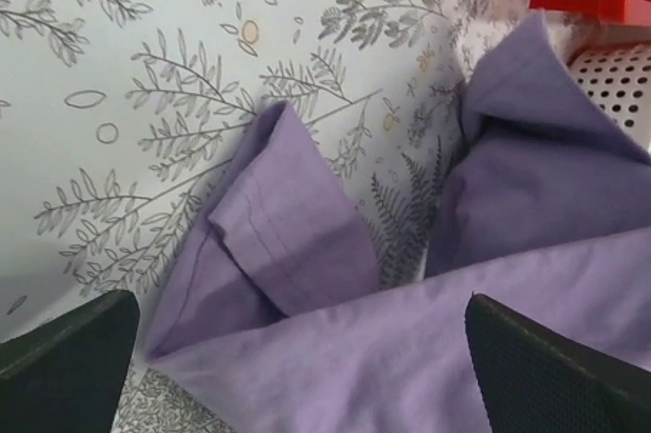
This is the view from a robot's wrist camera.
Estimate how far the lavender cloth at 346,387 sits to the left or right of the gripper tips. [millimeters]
right 17 millimeters
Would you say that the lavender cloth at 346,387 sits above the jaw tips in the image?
no
